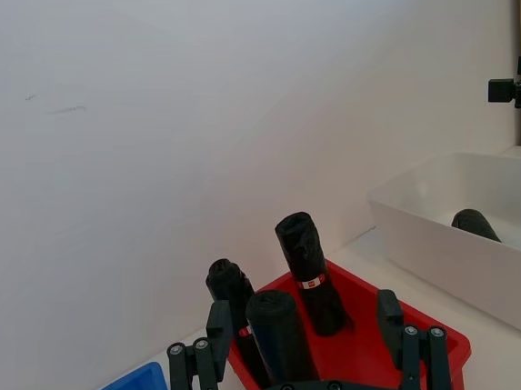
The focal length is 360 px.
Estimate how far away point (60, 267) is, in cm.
43.4
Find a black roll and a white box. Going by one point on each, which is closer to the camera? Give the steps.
Black roll: at (272, 312), depth ≈ 27.1 cm
White box: at (520, 280), depth ≈ 33.9 cm
Comparison: 27.1 < 33.9
Answer: black roll
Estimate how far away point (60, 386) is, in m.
0.46
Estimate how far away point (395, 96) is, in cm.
64.2
